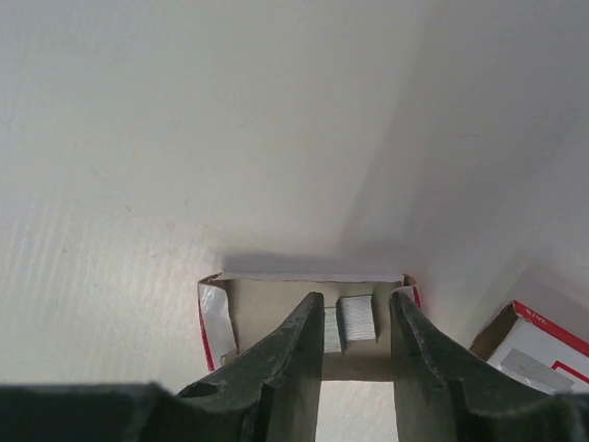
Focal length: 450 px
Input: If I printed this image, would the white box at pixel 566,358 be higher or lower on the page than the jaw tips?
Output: lower
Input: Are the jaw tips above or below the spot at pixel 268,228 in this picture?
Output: below
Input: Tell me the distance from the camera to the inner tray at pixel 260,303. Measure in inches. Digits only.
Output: 6.4
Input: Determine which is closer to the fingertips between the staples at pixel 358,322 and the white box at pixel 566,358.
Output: staples
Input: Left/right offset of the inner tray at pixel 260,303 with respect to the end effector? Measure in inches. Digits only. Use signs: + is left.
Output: 1.4
